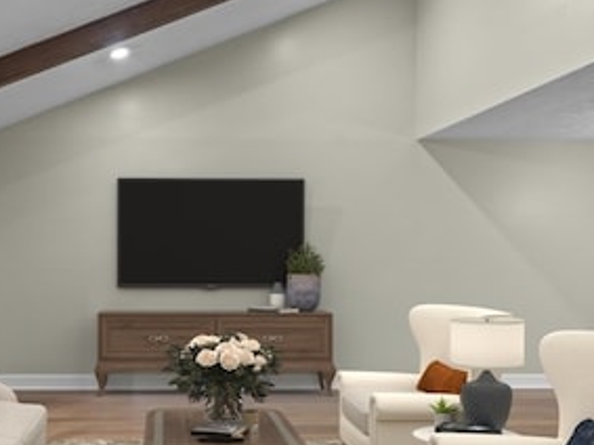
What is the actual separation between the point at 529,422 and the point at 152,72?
4.69 m

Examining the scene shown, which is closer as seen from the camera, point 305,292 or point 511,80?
point 511,80

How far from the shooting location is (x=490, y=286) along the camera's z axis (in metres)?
8.32

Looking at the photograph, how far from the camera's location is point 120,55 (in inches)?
279

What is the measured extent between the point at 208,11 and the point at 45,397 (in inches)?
149

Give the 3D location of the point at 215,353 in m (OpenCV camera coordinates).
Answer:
(-0.40, 0.63, 3.88)

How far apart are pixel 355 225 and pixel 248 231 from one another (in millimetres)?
1067

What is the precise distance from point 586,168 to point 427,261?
1786mm

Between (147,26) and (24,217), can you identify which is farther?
(24,217)

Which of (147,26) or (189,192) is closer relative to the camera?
(147,26)

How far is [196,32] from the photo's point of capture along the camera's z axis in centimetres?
736

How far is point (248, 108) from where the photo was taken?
8.15 m

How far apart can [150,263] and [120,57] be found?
203 cm

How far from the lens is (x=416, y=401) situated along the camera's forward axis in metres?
4.69

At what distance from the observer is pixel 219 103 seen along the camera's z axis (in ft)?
26.6

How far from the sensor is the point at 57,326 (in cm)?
782

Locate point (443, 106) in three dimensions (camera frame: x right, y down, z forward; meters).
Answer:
(1.28, -1.03, 7.54)

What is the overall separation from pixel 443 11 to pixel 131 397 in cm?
448

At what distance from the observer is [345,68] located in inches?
326

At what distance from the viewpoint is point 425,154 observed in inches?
328

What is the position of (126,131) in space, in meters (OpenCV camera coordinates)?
(-1.69, -0.91, 7.96)
